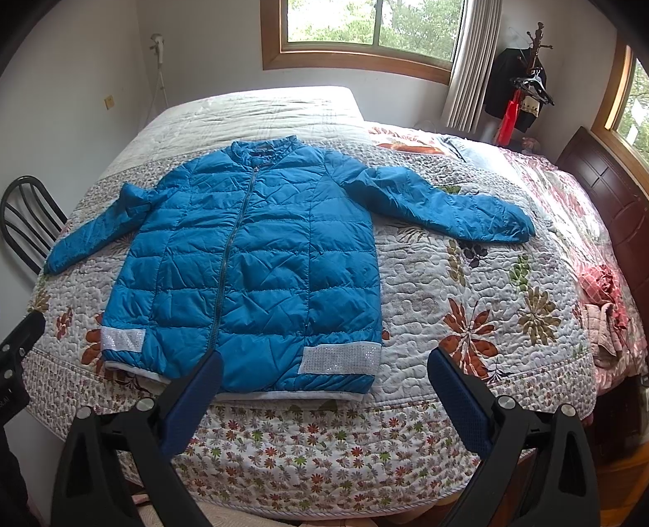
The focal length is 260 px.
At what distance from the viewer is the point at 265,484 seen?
191mm

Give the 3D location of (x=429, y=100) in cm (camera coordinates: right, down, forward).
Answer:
(78.6, -124.1, 154.1)

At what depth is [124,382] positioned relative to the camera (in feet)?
0.810

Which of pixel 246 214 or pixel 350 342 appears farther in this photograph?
pixel 246 214

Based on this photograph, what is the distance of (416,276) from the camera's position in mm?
353

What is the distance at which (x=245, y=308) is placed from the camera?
0.314 m

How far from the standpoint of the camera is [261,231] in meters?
0.381

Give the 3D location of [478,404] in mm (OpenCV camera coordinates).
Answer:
(54, 49, 68)

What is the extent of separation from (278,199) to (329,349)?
27.6cm

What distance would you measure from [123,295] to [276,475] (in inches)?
13.36

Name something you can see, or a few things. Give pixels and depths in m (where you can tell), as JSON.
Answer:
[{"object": "black metal chair", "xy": [27, 219]}, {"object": "coat rack", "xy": [528, 78]}, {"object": "floral quilt", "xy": [470, 293], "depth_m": 0.362}, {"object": "blue quilted puffer jacket", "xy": [259, 268], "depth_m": 0.344}, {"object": "dark wooden headboard", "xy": [616, 202]}]

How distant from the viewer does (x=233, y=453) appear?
0.209 m

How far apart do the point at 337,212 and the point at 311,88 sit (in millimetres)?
893

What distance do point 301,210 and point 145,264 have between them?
0.907ft

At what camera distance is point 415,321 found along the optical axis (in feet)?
1.041

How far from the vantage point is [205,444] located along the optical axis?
212 mm

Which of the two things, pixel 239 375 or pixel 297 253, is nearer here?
pixel 239 375

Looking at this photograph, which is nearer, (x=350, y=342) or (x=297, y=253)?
(x=350, y=342)
